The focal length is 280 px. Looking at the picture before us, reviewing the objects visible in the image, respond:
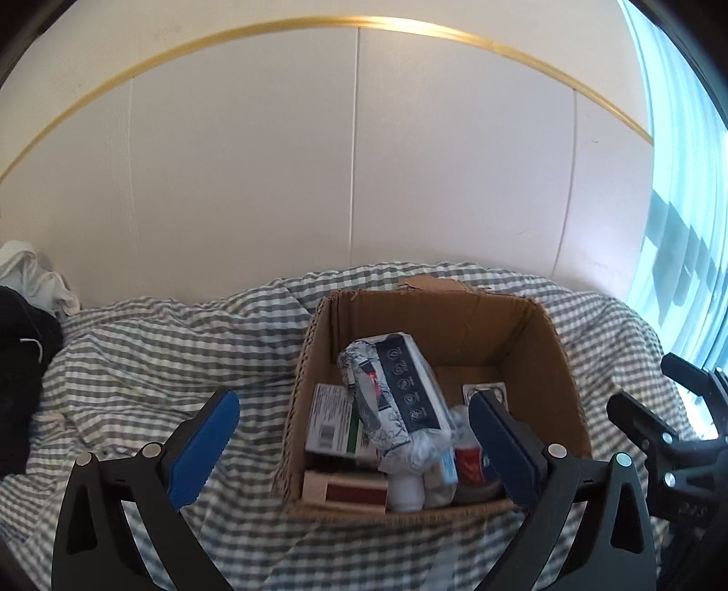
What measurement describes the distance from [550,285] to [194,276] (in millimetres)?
623

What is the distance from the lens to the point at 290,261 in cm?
42.6

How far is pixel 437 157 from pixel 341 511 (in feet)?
1.442

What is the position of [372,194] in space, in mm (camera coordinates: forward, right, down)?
(377, 26, -167)

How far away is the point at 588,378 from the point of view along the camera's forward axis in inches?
12.90

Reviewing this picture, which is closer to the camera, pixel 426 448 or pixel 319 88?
pixel 426 448

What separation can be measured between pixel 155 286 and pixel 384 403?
1.570ft

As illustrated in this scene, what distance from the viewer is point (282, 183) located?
14.33 inches

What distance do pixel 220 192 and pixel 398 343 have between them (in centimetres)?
34.0

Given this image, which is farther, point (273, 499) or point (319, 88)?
point (319, 88)

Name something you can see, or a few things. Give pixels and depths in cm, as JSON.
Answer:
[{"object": "floral packet", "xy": [396, 400], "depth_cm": 21.4}, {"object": "open cardboard box", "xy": [537, 364], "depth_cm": 27.9}, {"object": "gray-and-white checked cloth", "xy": [150, 364], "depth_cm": 32.1}]

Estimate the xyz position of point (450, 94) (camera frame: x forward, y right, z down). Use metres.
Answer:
(0.295, 0.138, -0.311)

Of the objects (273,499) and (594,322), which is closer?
(273,499)

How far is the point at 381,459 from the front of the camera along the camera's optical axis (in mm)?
196

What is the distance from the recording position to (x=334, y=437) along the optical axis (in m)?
0.246

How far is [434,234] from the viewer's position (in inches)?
16.10

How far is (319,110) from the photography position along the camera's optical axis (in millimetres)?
311

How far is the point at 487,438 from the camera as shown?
0.086 meters
